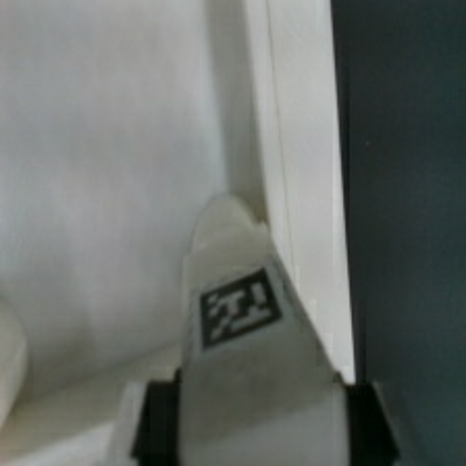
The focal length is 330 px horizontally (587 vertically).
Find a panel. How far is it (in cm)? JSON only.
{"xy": [292, 125], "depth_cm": 12.0}
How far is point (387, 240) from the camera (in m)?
0.16
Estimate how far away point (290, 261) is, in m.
0.13
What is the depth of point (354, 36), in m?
0.14
